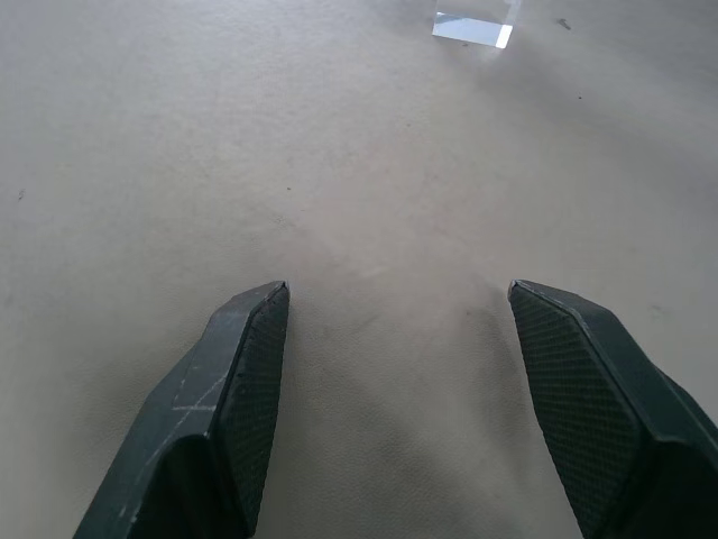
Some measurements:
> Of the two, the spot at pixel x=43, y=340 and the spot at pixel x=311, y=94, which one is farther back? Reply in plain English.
That would be the spot at pixel x=311, y=94.
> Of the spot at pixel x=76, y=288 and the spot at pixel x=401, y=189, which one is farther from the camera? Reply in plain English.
The spot at pixel x=401, y=189 is further away.
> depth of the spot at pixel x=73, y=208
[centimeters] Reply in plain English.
11.5 centimeters from the camera.
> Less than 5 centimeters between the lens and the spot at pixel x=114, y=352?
nope
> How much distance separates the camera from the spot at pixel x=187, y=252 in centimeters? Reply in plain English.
About 11.1 centimeters.
